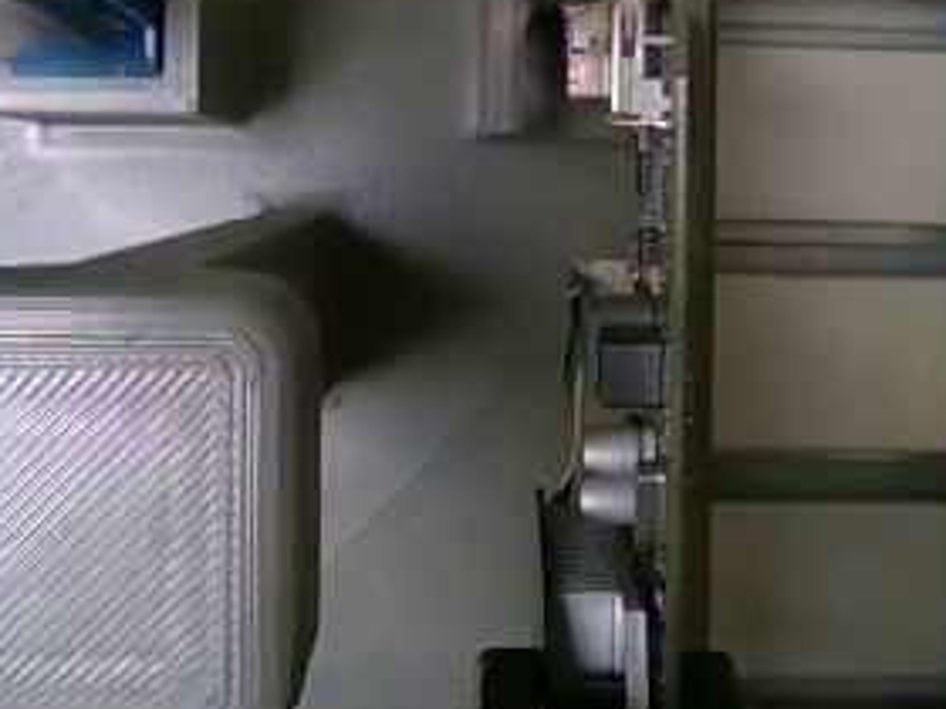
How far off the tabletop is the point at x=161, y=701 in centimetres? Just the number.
14.5
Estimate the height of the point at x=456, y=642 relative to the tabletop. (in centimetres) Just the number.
0.0
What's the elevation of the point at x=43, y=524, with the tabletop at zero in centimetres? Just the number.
14.5
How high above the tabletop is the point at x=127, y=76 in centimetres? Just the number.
3.9
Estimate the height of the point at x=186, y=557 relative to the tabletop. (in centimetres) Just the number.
14.5
